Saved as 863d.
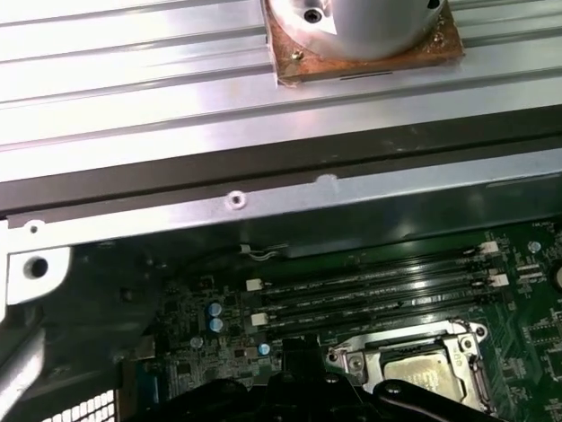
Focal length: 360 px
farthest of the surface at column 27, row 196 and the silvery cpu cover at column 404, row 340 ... silvery cpu cover at column 404, row 340
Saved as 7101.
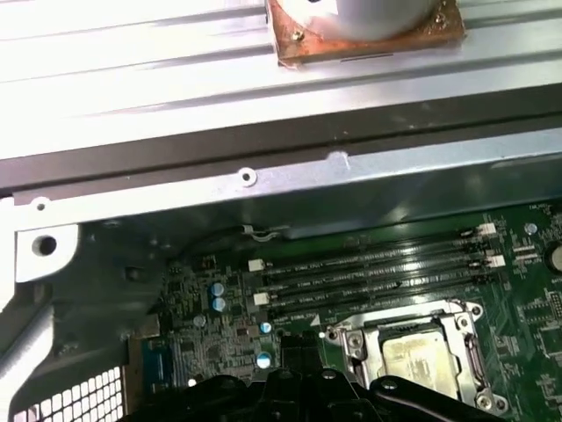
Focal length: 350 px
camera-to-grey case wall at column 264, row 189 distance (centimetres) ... 8.4
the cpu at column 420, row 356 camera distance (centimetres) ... 20.9
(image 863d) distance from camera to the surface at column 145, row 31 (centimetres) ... 30.5
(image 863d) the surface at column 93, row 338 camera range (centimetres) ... 12.7
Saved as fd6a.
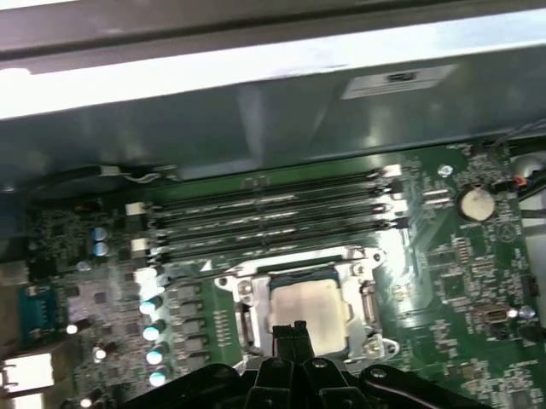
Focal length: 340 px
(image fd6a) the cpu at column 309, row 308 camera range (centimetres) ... 19.6
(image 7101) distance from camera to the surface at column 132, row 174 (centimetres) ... 8.5
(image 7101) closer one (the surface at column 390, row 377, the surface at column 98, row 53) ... surface at column 390, row 377
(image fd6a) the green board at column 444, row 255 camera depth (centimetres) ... 20.9
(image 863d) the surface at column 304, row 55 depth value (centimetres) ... 29.2
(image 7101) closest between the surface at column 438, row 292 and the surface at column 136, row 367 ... surface at column 136, row 367
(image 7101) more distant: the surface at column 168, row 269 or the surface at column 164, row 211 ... surface at column 168, row 269
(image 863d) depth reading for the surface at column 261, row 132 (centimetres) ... 27.8
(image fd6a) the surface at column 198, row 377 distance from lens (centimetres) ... 10.4
